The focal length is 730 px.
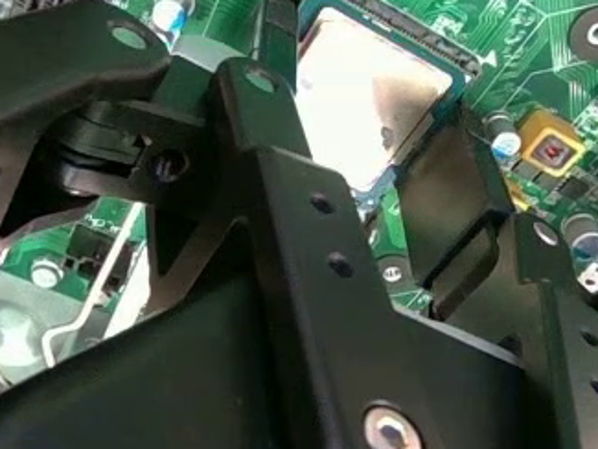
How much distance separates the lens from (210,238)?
0.102 m

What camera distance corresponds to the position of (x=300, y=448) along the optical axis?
6.7 cm

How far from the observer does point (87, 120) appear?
0.343ft

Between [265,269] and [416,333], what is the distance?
0.022m

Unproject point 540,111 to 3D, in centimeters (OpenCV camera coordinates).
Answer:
(5.2, -2.4, 15.6)

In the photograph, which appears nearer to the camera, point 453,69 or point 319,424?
point 319,424

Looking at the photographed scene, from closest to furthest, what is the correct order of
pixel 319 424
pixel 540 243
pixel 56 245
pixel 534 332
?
1. pixel 319 424
2. pixel 534 332
3. pixel 540 243
4. pixel 56 245

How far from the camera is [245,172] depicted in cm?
9.5

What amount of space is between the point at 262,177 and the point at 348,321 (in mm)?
23

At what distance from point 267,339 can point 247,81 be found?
0.156 ft

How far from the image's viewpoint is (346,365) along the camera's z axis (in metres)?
0.072

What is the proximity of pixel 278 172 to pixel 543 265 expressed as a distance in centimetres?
5.2

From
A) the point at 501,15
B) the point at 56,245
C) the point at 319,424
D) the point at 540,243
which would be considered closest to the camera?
the point at 319,424

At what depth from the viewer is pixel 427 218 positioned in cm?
14.6

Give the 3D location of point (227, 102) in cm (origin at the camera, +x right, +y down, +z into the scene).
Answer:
(-1.0, -1.8, 10.6)

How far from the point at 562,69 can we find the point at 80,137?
0.099m

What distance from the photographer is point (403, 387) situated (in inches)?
2.89

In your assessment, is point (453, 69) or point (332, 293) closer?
point (332, 293)

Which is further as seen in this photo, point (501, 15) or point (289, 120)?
point (501, 15)

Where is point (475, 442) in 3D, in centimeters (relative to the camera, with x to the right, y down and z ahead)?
(2.0, 2.5, 8.2)

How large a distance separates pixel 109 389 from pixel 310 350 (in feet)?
0.063

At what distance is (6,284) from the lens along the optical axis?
202 millimetres

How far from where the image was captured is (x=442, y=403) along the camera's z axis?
0.276ft
